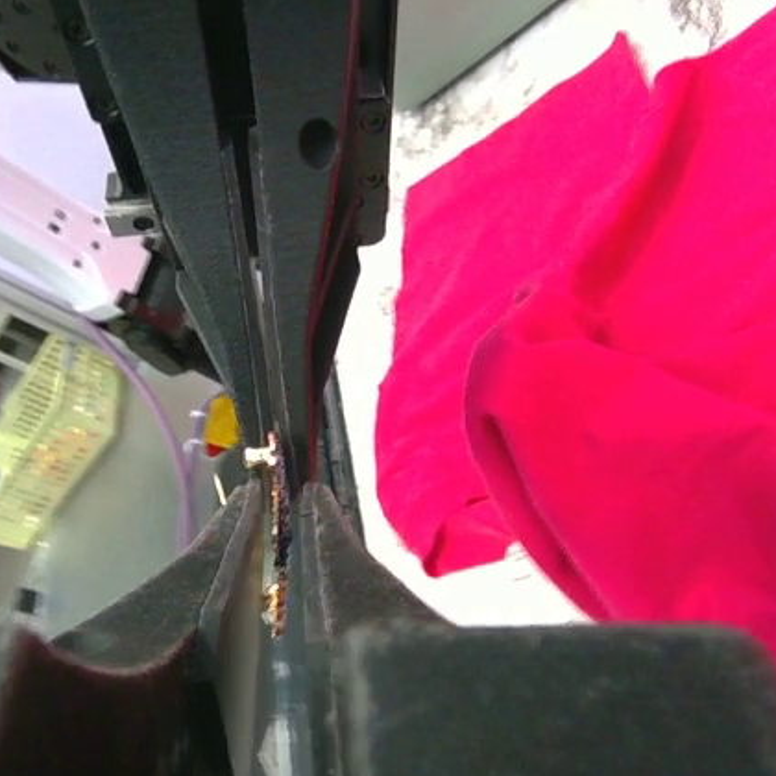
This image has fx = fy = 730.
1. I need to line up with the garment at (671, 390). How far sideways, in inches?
4.3 inches right or so.
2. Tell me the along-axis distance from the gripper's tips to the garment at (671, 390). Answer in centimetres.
Estimated 5.5 centimetres.
